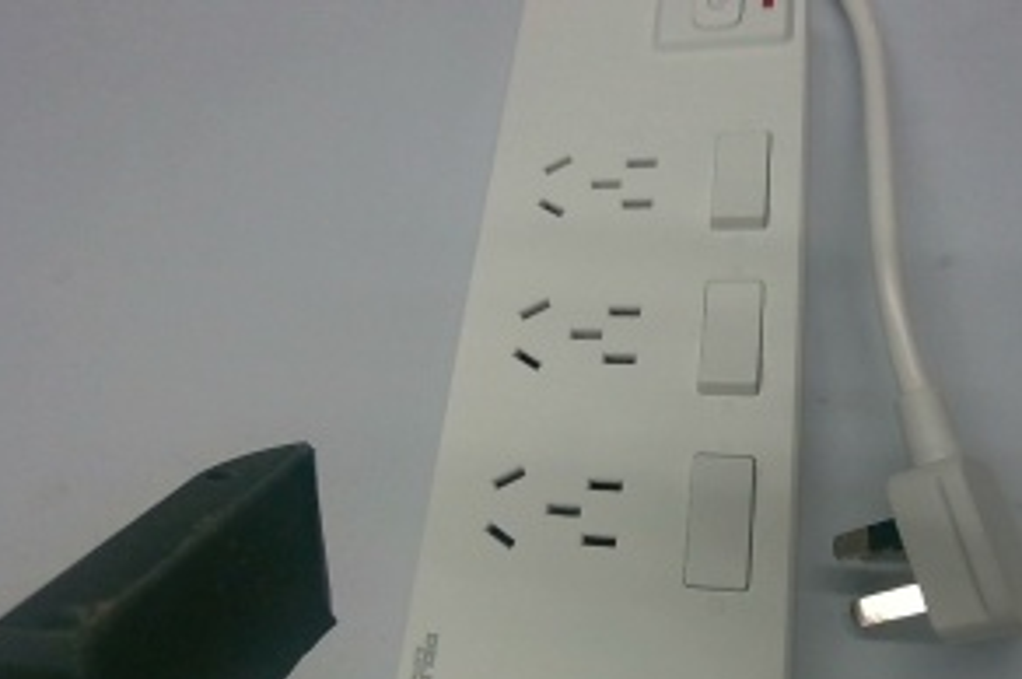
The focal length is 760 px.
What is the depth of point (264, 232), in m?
0.26
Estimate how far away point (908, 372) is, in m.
0.17
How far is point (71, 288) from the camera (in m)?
0.27
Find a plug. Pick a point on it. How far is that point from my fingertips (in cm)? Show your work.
Where the fingertips would meet: at (681, 463), depth ~ 11.2 cm
Plug: at (946, 533), depth ~ 14.8 cm
Forward = object depth - fingertip depth = 14.8 - 11.2 = 3.6 cm
Right of the fingertips ~ 5.4 cm
Down from the fingertips ~ 1.6 cm
Distance = sqrt(forward**2 + right**2 + down**2) = sqrt(3.6**2 + 5.4**2 + 1.6**2) = 6.7 cm
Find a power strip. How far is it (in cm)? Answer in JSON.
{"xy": [600, 624], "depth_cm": 16.4}
